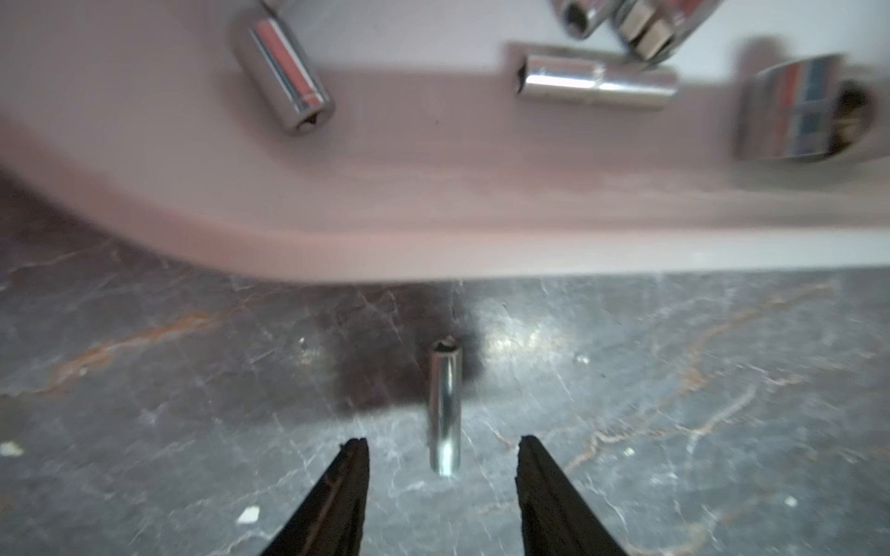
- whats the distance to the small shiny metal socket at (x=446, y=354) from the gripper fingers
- About 2.9 cm straight-line.
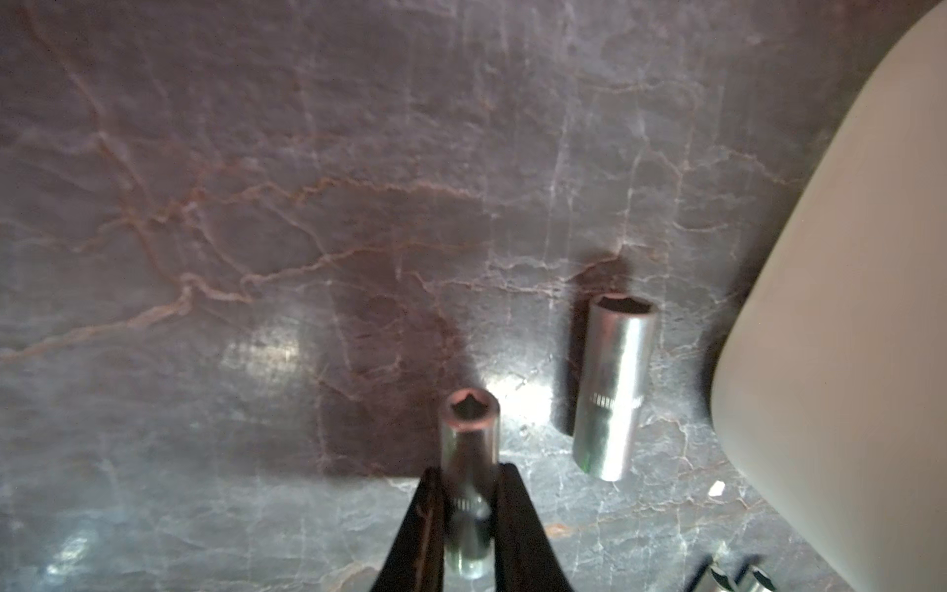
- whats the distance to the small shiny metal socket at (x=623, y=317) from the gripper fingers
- About 6.0 cm straight-line.
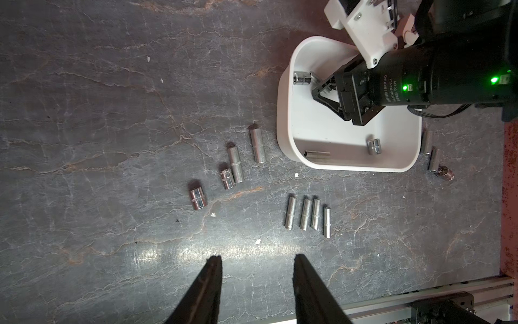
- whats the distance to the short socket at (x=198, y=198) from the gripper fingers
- About 15.8 cm straight-line.
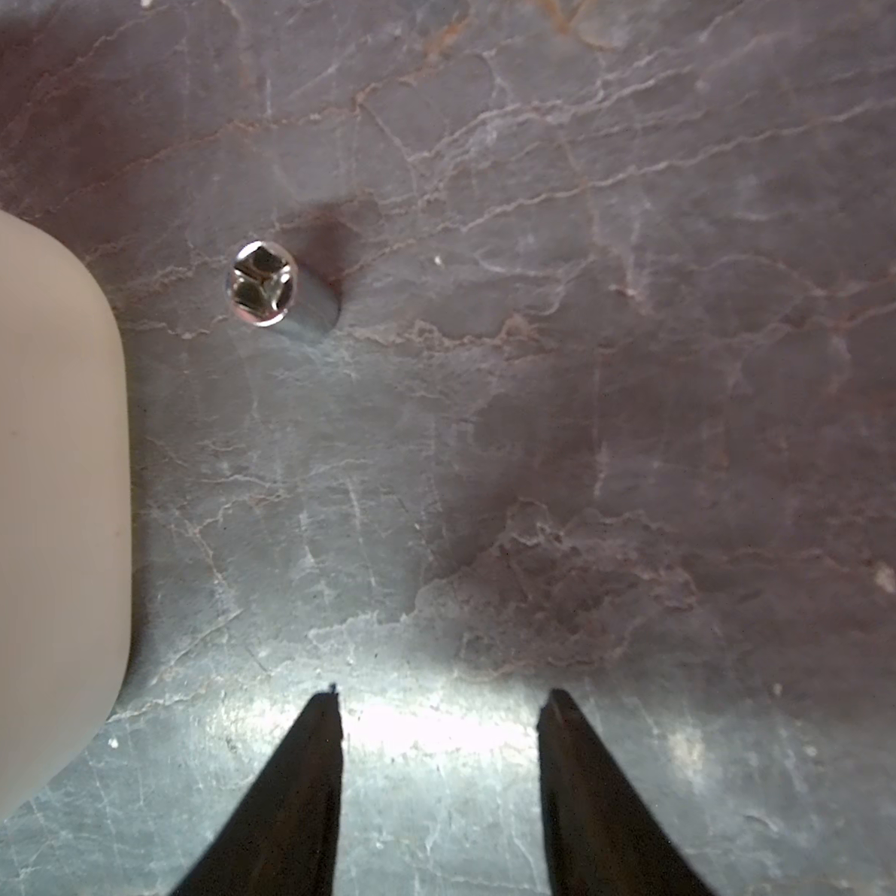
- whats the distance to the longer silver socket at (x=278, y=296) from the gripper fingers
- About 8.8 cm straight-line.
